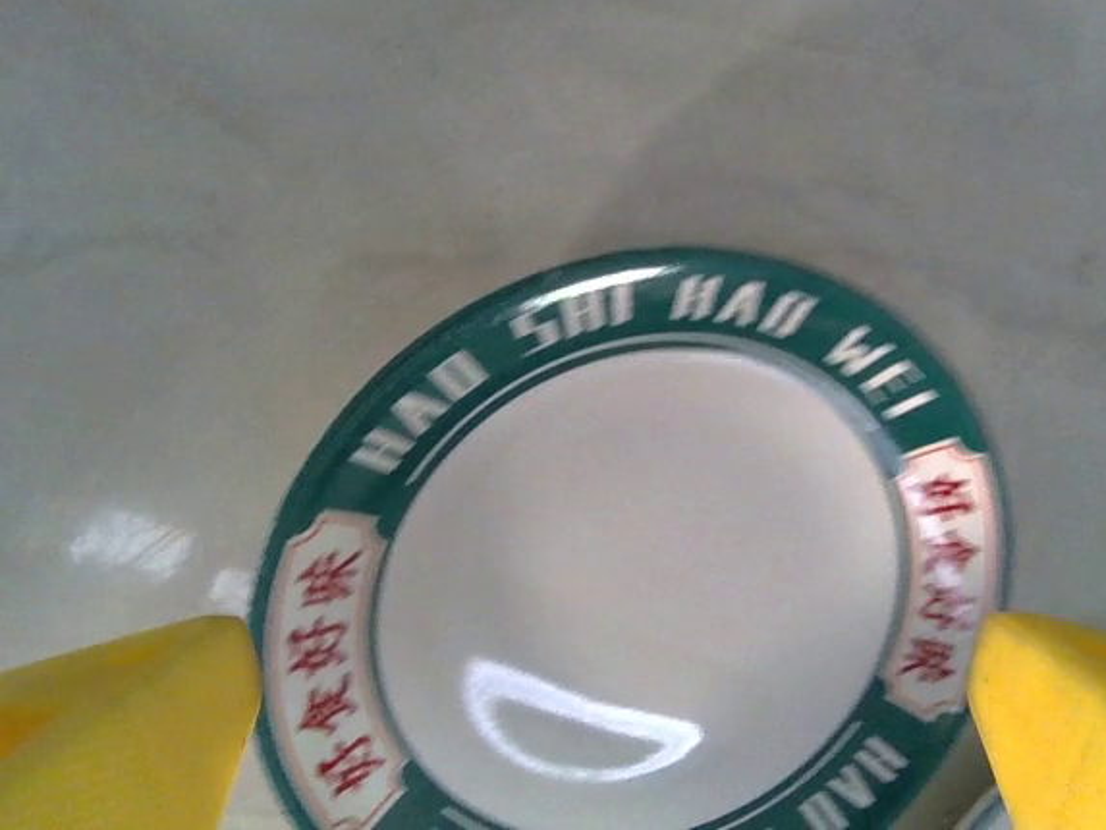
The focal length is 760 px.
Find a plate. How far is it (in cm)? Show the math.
Pixel: (645, 551)
Opposite edges: (271, 539), (1006, 539)
Size in the image = 1006 − 271 = 735 px
True size ≈ 17.4 cm
Distance = focal length × true size / size in the image = 760 × 17.4 / 735 = 18.0 cm
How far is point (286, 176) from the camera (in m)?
0.151
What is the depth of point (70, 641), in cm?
16.2
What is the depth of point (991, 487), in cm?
18.7
